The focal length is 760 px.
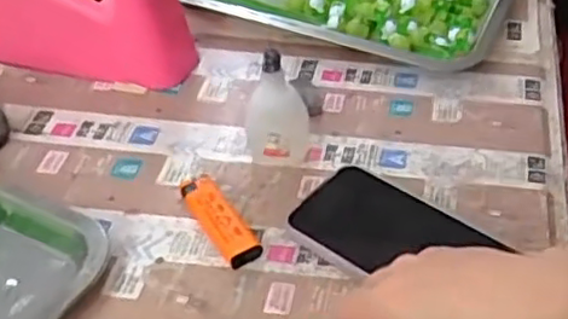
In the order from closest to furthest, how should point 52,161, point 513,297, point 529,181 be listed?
point 513,297, point 529,181, point 52,161

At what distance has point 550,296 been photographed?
34.1cm

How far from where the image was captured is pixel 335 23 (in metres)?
0.68

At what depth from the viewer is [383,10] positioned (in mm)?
677

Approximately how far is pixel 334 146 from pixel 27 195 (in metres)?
0.22

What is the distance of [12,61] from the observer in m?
0.67

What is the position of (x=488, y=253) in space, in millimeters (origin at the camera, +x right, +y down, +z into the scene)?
(107, 49, 390)

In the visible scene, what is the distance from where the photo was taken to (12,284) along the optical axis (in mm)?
513

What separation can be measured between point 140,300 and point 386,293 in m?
0.18

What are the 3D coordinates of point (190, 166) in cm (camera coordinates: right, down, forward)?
(-6.7, 0.4, 57.3)

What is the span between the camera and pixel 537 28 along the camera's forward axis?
68.9 cm

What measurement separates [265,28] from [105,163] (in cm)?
19.2

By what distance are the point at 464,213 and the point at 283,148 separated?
0.14 metres

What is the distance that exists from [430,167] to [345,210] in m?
0.09

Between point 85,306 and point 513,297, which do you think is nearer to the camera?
point 513,297

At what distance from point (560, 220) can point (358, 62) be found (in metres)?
0.23

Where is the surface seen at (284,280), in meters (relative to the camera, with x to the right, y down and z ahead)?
(0.002, 0.077, 0.492)

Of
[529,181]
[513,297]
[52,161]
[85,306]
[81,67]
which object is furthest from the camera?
[81,67]

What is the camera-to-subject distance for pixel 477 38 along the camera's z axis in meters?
0.65

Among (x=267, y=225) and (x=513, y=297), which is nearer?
(x=513, y=297)

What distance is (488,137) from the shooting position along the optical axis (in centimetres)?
58.2

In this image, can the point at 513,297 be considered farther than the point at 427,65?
No

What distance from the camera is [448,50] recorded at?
0.64m
